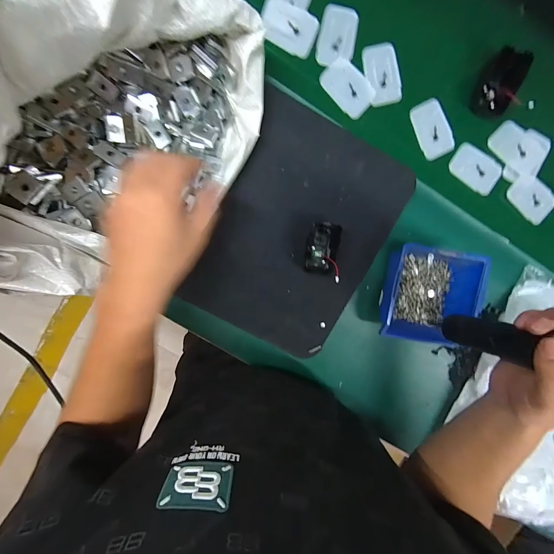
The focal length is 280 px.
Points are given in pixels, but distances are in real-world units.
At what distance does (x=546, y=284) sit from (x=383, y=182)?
0.271m

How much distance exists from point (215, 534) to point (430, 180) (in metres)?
0.441

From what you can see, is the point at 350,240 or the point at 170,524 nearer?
the point at 170,524

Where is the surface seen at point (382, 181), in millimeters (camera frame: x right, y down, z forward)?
(141, -127, 372)

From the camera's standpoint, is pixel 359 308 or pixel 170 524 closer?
pixel 170 524

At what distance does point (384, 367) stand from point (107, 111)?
1.679ft

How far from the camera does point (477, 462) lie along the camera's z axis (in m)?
0.286

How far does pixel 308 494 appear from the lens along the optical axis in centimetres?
20.1

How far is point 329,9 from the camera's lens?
0.354 metres

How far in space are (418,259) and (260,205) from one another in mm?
229

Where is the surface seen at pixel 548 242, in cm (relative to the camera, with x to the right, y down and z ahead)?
(50.6, -6.5, 51.8)

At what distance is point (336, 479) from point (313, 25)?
1.635 ft

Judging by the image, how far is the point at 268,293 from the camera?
39.1cm

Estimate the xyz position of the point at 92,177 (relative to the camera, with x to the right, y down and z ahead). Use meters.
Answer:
(-0.201, -0.109, 0.303)

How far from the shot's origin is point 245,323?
39.2 cm

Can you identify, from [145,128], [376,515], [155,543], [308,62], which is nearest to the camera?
[155,543]

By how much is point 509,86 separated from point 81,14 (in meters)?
0.459

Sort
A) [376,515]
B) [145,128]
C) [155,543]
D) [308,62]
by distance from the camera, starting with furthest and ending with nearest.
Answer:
[308,62] → [145,128] → [376,515] → [155,543]

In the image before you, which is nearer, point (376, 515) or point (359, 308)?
point (376, 515)

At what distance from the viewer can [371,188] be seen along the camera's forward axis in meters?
0.375

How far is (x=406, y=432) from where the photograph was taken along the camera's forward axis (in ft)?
1.430

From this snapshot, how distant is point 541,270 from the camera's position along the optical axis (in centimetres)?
39.4

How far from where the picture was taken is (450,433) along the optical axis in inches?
12.50
